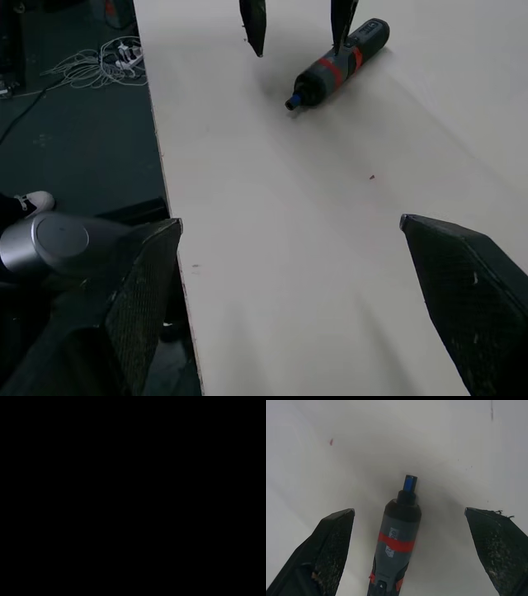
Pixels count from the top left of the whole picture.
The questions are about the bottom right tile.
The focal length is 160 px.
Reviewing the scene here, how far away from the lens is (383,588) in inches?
5.87

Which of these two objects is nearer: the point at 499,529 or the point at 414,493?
the point at 499,529

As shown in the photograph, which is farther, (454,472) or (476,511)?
(454,472)

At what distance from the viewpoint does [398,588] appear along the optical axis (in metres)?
0.153

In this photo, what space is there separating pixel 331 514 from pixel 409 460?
9.1 centimetres

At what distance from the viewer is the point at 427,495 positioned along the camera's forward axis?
0.489ft

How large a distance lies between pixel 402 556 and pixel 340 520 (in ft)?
0.264

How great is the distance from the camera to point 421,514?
0.152 meters

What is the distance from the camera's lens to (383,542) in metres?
0.141

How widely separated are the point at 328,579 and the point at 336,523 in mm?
23

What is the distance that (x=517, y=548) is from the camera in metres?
0.060

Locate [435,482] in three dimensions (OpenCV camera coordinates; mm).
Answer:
(33, -13, 146)

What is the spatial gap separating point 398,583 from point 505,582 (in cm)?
10.3

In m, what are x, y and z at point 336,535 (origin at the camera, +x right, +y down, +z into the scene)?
(-0.028, 0.017, 0.074)

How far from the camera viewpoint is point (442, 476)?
0.469 ft

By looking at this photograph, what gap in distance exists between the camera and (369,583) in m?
0.159
